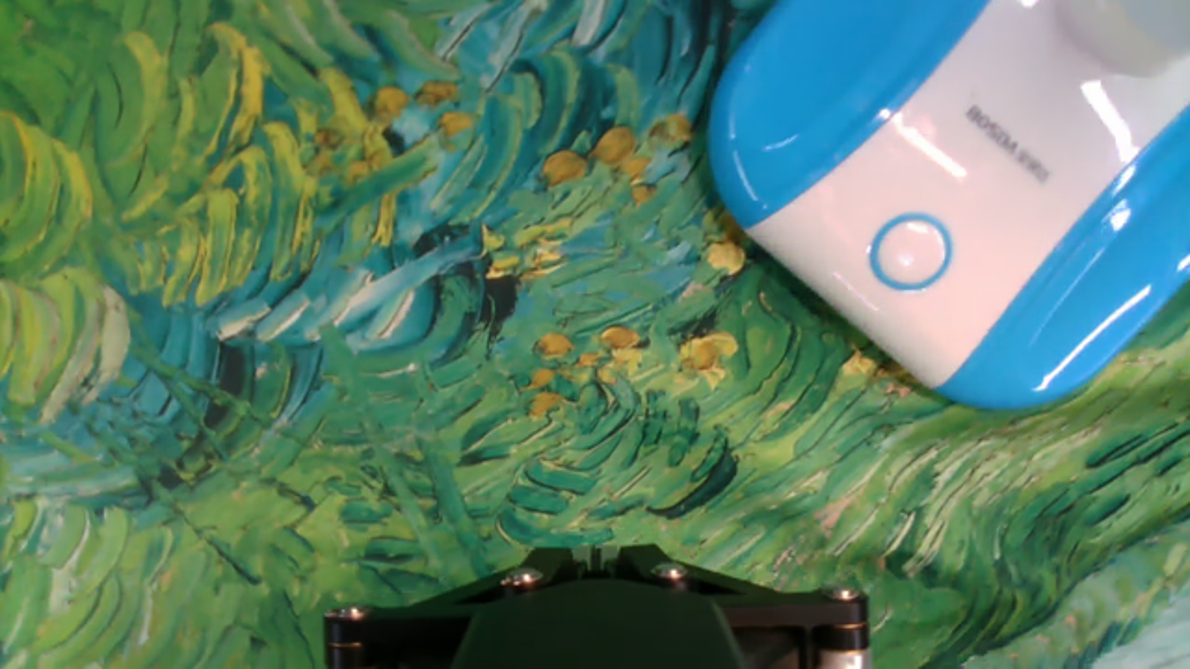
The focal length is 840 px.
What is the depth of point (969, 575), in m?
0.336
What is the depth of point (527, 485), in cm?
33.0
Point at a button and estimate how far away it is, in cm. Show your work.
Pixel: (912, 244)
Endpoints: (871, 251), (949, 251)
Size in pixels = 949 − 871 = 78 px
Real size ≈ 2.6 cm
Distance = focal length × real size / size in pixels = 840 × 2.6 / 78 = 28.0 cm
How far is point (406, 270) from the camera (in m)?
0.315
